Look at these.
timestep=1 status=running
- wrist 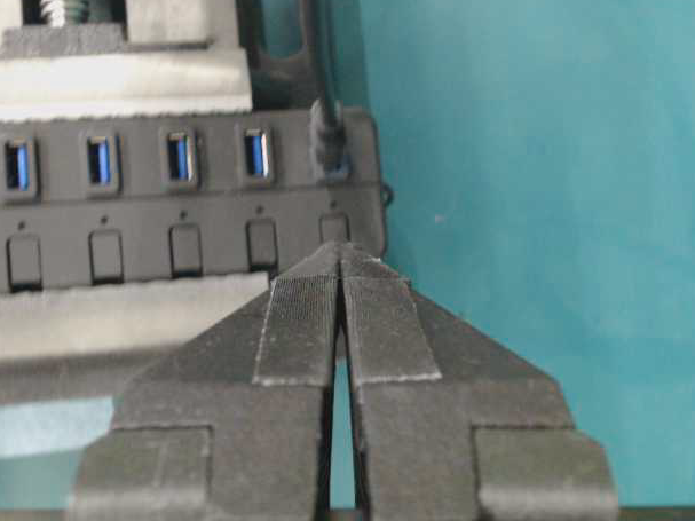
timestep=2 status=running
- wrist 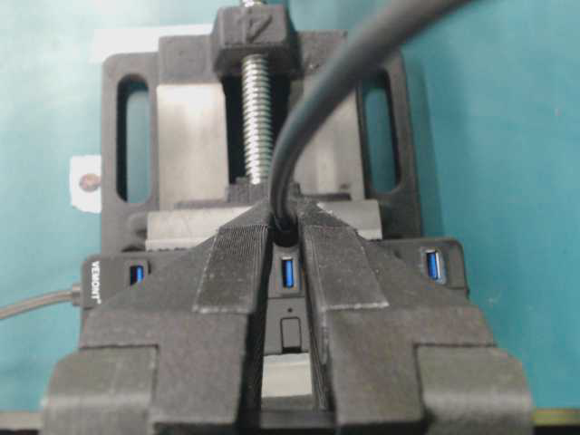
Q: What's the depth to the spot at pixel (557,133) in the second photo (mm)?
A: 327
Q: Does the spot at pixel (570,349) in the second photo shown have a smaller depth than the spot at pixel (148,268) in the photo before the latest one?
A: nope
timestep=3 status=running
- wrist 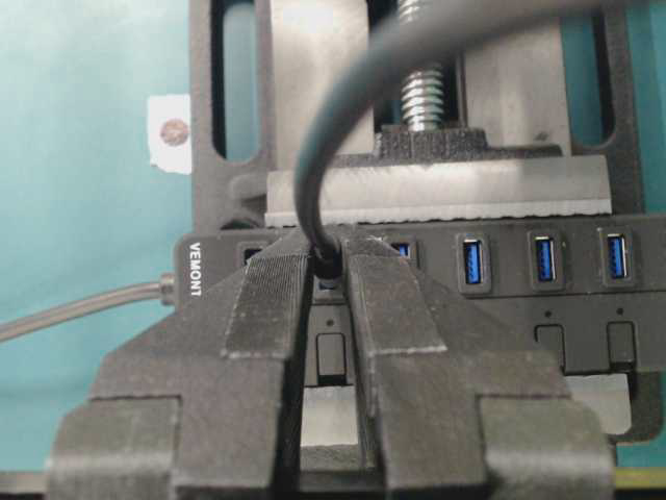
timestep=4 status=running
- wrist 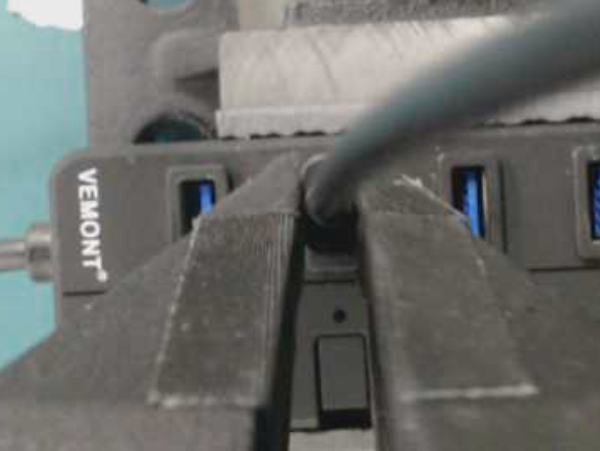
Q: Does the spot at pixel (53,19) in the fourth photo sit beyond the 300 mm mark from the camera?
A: nope
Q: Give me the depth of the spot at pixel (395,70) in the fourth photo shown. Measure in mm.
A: 172
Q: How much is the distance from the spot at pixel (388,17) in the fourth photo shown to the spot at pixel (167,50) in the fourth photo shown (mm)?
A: 58
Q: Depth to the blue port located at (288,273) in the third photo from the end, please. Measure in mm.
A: 248
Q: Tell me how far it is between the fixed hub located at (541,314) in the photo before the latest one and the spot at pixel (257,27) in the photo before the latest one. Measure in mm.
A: 145
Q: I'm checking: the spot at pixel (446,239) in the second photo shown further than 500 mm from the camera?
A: nope
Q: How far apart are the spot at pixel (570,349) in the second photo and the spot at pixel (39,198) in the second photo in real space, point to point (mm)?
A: 286
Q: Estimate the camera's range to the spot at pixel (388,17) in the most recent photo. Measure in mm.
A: 174
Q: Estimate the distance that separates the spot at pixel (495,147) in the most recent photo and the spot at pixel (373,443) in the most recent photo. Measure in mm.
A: 50
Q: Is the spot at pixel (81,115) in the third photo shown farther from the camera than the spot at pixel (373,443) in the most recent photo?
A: yep
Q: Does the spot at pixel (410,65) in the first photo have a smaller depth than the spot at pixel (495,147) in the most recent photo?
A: nope
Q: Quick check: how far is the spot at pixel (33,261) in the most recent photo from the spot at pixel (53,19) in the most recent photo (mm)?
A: 70
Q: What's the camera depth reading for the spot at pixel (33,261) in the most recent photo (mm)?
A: 180
